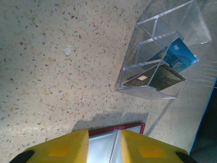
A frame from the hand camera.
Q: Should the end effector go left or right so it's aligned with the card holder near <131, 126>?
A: right
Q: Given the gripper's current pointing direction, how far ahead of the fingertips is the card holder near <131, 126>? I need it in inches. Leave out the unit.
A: 4.4
